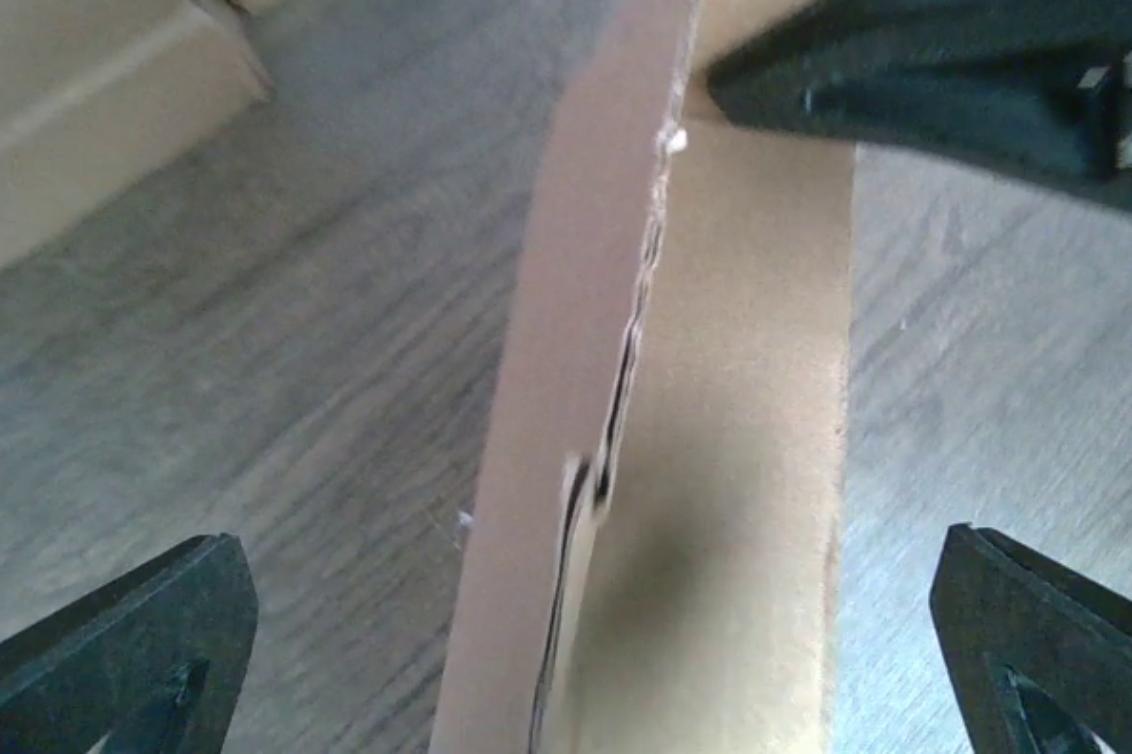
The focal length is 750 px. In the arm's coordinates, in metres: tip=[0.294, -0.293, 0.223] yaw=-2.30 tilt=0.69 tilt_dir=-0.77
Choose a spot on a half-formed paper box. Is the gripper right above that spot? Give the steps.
Half-formed paper box: at (647, 591)
Going straight down, the gripper lands at: (588, 557)
Gap right in the image ≈ 0.010 m
Gap up in the image ≈ -0.006 m
Image right, in the arm's axes = (cos(yaw), sin(yaw)) = (cos(-2.30), sin(-2.30)) = (-0.666, -0.746)
Image up, in the arm's axes = (-sin(yaw), cos(yaw)) = (0.746, -0.666)
Move = gap right × image right + gap up × image up = 0.010 × (-0.666, -0.746) + (-0.006) × (0.746, -0.666) = (-0.011, -0.003) m
Target = tip + move = (0.294, -0.293) + (-0.011, -0.003) = (0.283, -0.296) m
Length of the move = √((-0.011)² + (-0.003)²) = 0.011 m
Lined up (within 0.02 m)? 0.011 < 0.02, so yes
